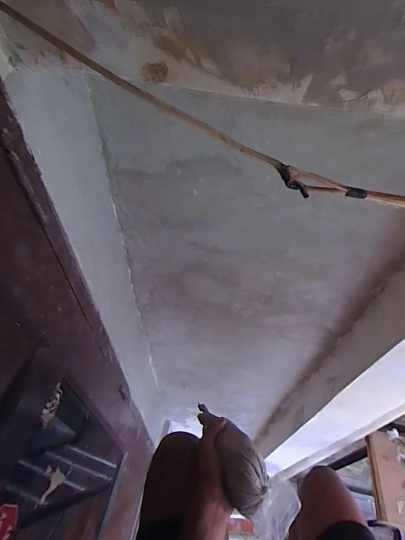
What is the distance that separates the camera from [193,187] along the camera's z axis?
2.031 feet

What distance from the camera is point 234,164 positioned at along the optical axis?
56.6 centimetres

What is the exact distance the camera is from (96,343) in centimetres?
69.2

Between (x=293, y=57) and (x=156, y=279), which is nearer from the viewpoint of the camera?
(x=293, y=57)

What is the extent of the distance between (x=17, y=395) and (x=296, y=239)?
600mm

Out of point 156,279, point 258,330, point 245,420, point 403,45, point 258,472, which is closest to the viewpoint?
point 403,45

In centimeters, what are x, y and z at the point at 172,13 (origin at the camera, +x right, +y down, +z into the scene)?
(-3.0, -25.1, 29.1)

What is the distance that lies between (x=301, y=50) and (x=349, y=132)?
239 mm

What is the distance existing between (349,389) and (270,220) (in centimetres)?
55.8

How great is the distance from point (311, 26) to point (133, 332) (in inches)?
34.47

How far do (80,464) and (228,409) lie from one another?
2.981 feet

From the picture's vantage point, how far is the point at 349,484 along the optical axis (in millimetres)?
1930

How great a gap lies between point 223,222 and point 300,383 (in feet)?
2.721

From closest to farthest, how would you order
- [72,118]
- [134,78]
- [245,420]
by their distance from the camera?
[134,78] → [72,118] → [245,420]

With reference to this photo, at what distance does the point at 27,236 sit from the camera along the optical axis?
452 mm

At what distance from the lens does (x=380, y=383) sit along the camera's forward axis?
0.802 metres

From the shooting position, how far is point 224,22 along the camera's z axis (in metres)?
0.291

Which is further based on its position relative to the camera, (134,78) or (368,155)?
(368,155)

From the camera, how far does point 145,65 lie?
1.076 ft

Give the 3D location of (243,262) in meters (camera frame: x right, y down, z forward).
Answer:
(0.104, -0.019, 0.750)

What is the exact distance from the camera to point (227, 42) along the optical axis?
302 millimetres

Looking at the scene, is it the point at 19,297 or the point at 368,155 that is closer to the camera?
the point at 19,297

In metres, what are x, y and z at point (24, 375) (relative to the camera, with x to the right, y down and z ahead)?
(-0.285, 0.170, 0.476)
